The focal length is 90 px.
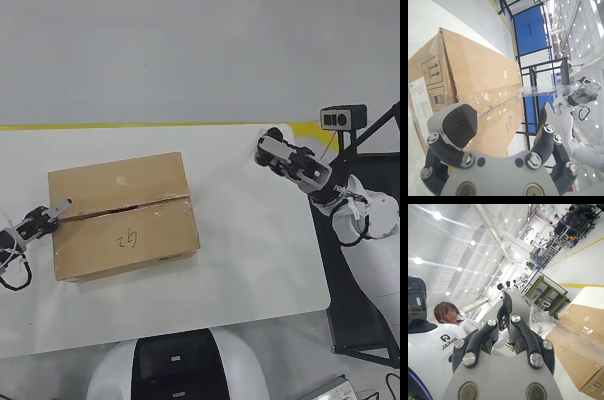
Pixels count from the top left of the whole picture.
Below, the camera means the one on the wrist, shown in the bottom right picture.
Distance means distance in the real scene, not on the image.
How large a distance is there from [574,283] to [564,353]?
1.970m

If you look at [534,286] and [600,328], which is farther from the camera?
[534,286]

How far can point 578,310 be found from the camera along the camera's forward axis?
39.5cm

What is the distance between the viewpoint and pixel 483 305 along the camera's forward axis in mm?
6486

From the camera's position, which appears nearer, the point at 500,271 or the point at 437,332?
the point at 437,332

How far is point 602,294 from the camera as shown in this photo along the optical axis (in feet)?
1.647

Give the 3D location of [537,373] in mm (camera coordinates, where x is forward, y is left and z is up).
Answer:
(50, -18, -42)

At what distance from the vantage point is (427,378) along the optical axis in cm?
25.5

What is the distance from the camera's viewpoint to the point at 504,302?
11.4cm

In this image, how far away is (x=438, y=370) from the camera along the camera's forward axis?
280mm

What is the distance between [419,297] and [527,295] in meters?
1.716

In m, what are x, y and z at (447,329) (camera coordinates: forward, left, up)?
(0.391, 0.262, -0.125)

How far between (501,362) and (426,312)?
20.84 inches

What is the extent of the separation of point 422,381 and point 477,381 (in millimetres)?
372

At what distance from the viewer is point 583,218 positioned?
2377 mm

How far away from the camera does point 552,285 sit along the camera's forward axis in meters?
1.789

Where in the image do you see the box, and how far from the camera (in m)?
(593, 338), 0.261 m

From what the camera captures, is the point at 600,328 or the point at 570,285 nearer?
the point at 600,328
